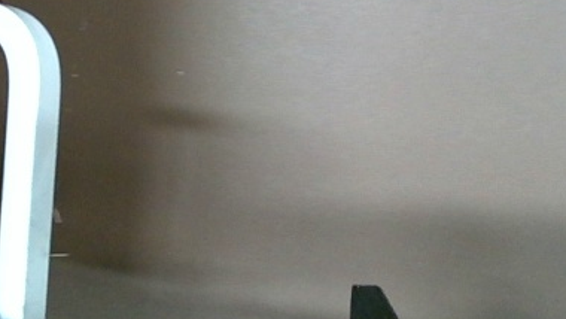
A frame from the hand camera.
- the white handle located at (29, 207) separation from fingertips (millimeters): 56
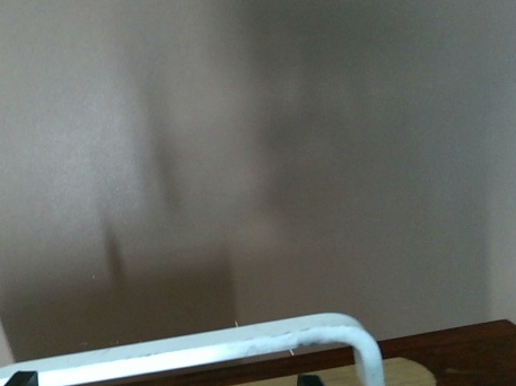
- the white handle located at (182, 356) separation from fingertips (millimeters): 16
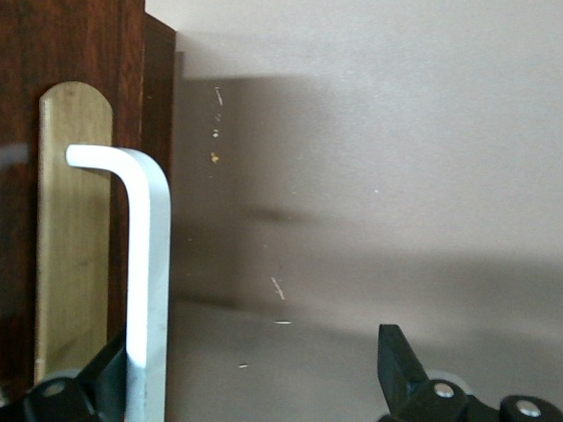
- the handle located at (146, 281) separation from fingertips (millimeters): 61
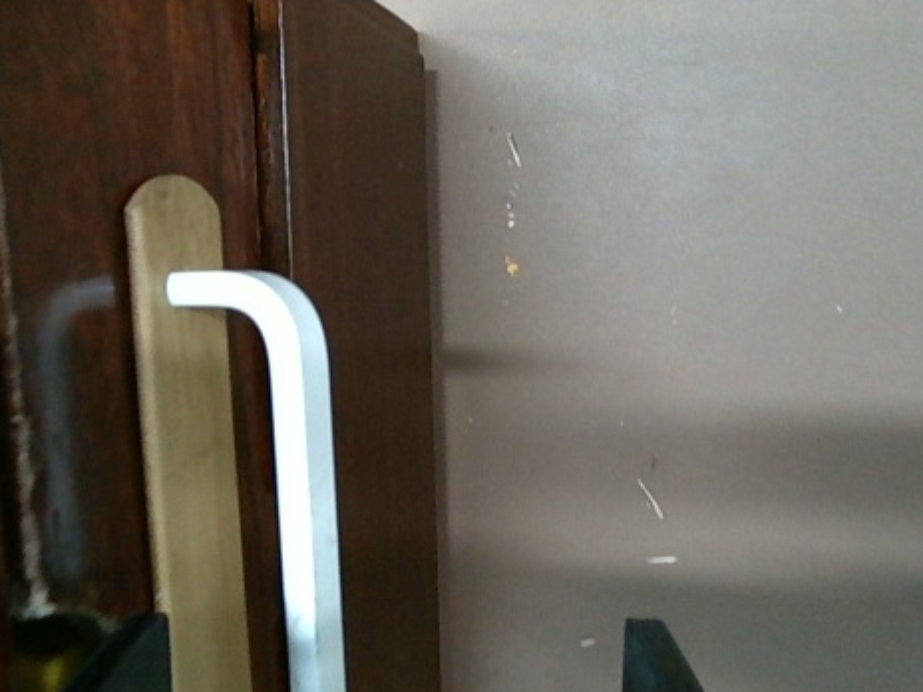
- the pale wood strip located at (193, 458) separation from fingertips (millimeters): 59
